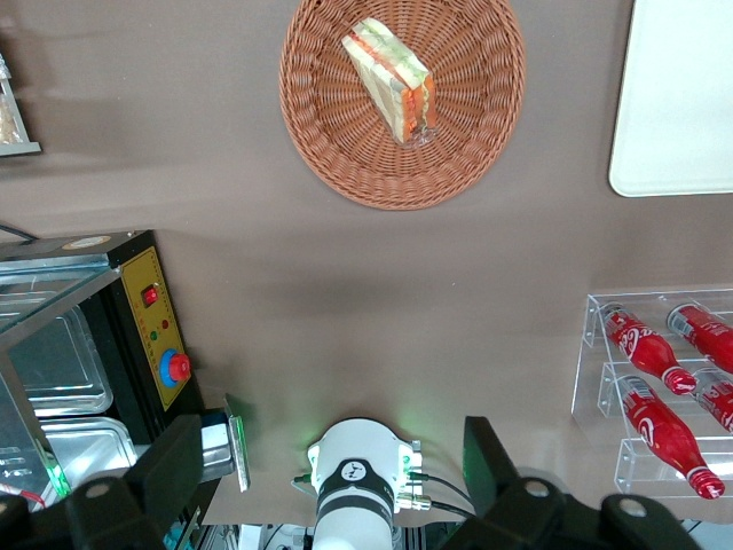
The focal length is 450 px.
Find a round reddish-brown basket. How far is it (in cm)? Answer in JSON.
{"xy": [344, 149], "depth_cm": 59.8}
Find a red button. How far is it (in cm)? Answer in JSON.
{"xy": [179, 367], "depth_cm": 68.1}
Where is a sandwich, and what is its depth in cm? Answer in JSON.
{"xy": [393, 79], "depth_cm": 46.6}
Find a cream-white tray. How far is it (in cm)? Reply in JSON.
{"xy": [677, 103], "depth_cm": 56.9}
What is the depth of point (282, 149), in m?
0.62
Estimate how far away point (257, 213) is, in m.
0.65
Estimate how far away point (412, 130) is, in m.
0.54
